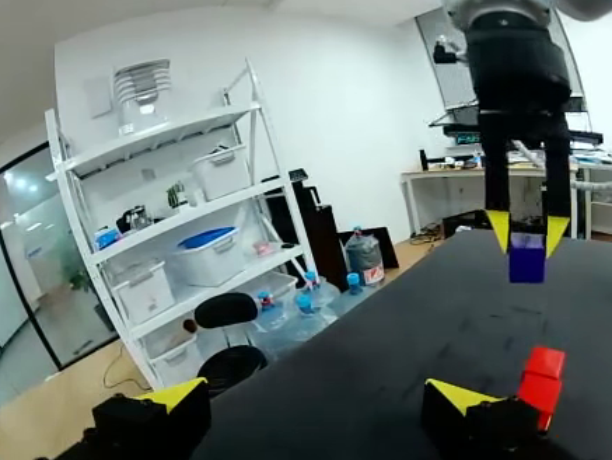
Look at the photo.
### between pixel (479, 288) and pixel (513, 317) which is further from camera
pixel (479, 288)

### between pixel (65, 267) and pixel (241, 434) which is further from camera
pixel (65, 267)

### between pixel (413, 118) and pixel (339, 184) which is further from camera
pixel (413, 118)

